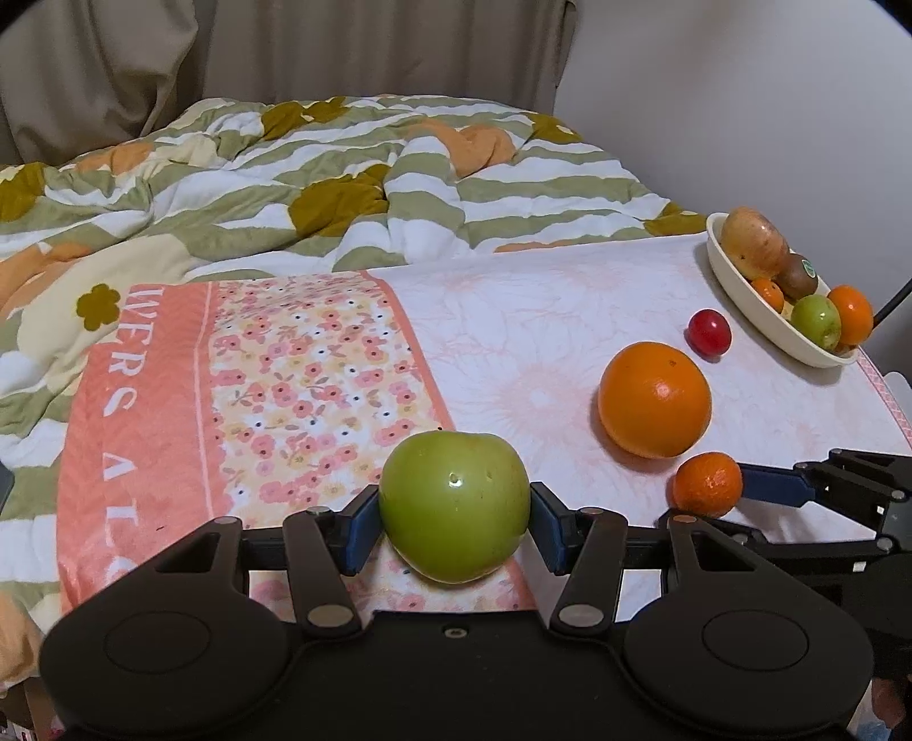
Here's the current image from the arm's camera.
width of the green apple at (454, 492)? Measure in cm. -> 4.8 centimeters.
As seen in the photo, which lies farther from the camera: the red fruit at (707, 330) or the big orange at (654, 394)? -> The red fruit.
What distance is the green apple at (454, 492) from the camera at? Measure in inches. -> 4.8 inches.
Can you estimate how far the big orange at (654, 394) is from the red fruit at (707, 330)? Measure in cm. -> 11.6 centimeters.
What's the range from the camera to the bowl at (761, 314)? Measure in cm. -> 26.8 centimeters.
